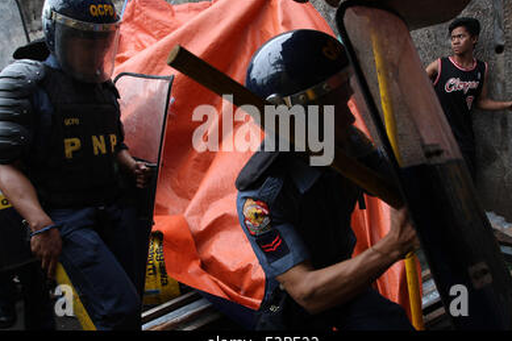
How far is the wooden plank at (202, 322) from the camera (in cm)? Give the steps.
Edges: (183, 330), (219, 314)
Actual span: about 28.9 cm
Span in the image = sqrt((219 - 183)^2 + (330 - 314)^2) = 39 px
Focal length: about 440 px
Depth = focal length * actual span / span in the image = 440 * 28.9 / 39 = 326.1 cm
